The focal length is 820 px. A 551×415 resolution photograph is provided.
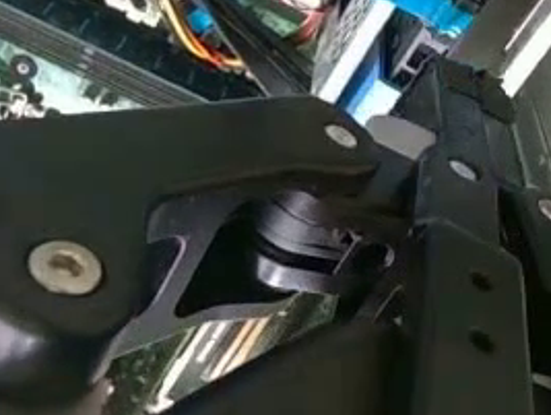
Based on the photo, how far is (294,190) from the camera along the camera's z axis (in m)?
0.103

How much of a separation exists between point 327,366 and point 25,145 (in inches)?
1.47

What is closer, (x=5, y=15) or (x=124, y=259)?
(x=124, y=259)

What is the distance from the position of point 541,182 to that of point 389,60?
0.107 meters

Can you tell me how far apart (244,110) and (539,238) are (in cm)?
4.6

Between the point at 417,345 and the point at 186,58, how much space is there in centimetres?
29.4

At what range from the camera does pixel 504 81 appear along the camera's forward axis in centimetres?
20.9

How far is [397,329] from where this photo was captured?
0.088m

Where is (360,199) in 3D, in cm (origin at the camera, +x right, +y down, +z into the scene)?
(1.1, -0.1, 11.0)

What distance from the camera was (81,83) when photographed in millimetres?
386

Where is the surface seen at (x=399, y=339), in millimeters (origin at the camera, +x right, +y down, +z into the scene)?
(13, 14, 85)

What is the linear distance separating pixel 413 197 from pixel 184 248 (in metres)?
0.034

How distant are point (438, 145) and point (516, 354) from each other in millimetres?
52

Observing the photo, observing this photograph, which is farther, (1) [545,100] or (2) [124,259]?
(1) [545,100]

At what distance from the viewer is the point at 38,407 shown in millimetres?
73

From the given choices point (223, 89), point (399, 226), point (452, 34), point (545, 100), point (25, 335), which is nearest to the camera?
point (25, 335)

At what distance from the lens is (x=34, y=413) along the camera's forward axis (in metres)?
0.073

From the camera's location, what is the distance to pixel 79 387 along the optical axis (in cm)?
7.4

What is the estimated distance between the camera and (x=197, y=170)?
94 millimetres

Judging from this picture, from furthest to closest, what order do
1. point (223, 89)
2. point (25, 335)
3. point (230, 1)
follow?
point (223, 89) > point (230, 1) > point (25, 335)

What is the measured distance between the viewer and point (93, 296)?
0.242ft

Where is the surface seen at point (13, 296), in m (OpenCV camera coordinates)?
(-0.021, 0.007, 0.071)

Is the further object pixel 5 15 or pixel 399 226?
pixel 5 15
